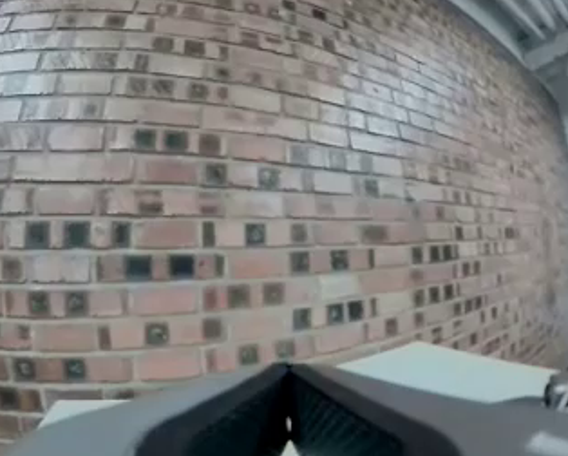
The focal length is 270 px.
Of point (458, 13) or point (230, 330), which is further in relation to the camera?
point (458, 13)

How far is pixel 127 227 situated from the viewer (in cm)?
41.7

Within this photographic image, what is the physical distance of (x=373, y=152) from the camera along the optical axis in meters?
0.651

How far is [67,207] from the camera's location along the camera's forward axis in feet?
1.242

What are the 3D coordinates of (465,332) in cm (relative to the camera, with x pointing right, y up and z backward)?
(56.3, -32.0, -72.2)

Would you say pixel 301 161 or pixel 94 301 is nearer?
pixel 94 301

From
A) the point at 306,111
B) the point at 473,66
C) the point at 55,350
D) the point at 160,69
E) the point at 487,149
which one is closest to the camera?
the point at 55,350

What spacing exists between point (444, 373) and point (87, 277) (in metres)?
0.644

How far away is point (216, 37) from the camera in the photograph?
1.712 ft

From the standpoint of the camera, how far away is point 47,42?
372 millimetres

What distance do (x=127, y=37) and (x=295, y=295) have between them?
2.096 ft

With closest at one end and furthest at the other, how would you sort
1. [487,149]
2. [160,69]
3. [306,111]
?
[160,69], [306,111], [487,149]

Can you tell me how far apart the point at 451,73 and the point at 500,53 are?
2.859 feet

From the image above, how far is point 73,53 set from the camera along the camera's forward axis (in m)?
0.396

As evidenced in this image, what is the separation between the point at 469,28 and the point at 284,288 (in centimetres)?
164.4

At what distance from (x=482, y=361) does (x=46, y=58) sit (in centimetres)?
104.8

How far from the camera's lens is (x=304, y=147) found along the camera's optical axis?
57.3 centimetres

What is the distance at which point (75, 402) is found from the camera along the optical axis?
314 mm

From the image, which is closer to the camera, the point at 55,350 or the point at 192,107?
the point at 55,350

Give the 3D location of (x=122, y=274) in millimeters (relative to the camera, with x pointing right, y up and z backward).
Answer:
(-268, -77, -404)

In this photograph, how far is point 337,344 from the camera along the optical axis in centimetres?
54.4

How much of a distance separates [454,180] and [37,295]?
1.077 meters

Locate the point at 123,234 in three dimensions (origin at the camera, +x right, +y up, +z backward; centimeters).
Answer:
(-26.9, -1.0, -41.3)
